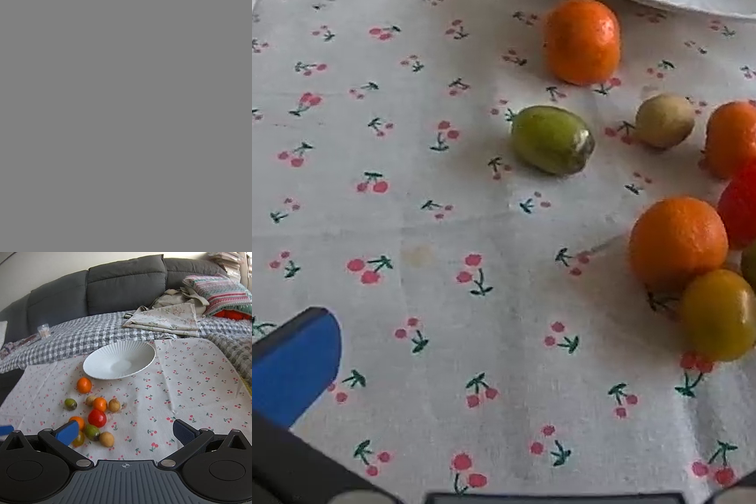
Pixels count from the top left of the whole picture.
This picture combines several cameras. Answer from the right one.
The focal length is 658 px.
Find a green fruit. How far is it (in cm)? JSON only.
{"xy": [551, 139], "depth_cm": 27.3}
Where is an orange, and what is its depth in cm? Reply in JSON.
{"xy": [582, 41], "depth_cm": 30.6}
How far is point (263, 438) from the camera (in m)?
0.07
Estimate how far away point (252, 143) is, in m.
0.29
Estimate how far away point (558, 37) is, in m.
0.31
